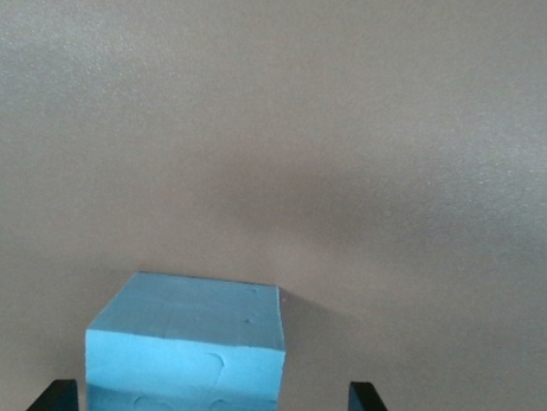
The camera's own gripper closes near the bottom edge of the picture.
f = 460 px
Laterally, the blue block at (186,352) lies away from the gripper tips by 0.006 m left.
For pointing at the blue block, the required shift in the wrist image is up.
